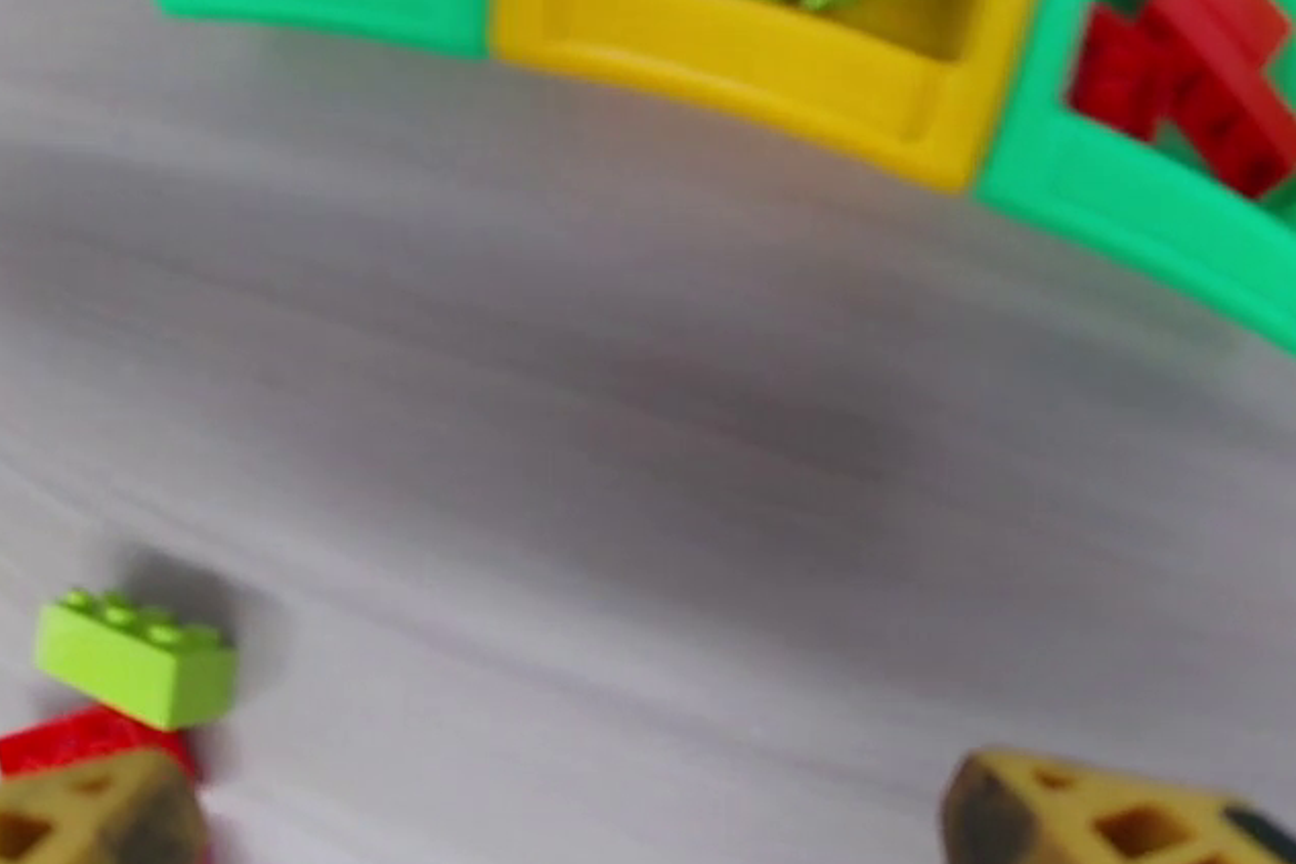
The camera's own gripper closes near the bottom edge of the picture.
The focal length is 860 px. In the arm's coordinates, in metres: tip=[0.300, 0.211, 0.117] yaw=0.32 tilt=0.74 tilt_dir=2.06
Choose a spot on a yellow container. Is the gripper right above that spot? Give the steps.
Yellow container: pixel (897, 82)
Going straight down, the gripper lands at: (661, 709)
Offset right in the picture ≈ 0.060 m
Offset up in the picture ≈ 0.132 m
Picture right, in the arm's axes = (cos(yaw), sin(yaw)) = (cos(0.32), sin(0.32)) = (0.949, 0.315)
Picture up, in the arm's axes = (-sin(yaw), cos(yaw)) = (-0.315, 0.949)
Move = offset right × picture right + offset up × picture up = 0.060 × (0.949, 0.315) + 0.132 × (-0.315, 0.949) = (0.015, 0.144) m
Goal = tip + move = (0.300, 0.211) + (0.015, 0.144) = (0.315, 0.355) m
Length of the move = √(0.015² + 0.144²) = 0.145 m
Lined up (within 0.02 m)? 0.145 ≥ 0.02, so no
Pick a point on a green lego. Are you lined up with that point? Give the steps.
Green lego: pixel (130, 656)
Going straight down, the gripper lands at: (661, 709)
Offset right in the picture ≈ -0.126 m
Offset up in the picture ≈ 0.009 m
Picture right, in the arm's axes = (cos(yaw), sin(yaw)) = (cos(0.32), sin(0.32)) = (0.949, 0.315)
Picture up, in the arm's axes = (-sin(yaw), cos(yaw)) = (-0.315, 0.949)
Move = offset right × picture right + offset up × picture up = -0.126 × (0.949, 0.315) + 0.009 × (-0.315, 0.949) = (-0.122, -0.031) m
Goal = tip + move = (0.300, 0.211) + (-0.122, -0.031) = (0.178, 0.180) m
Length of the move = √((-0.122)² + (-0.031)²) = 0.126 m
Lined up (within 0.02 m)? 0.126 ≥ 0.02, so no
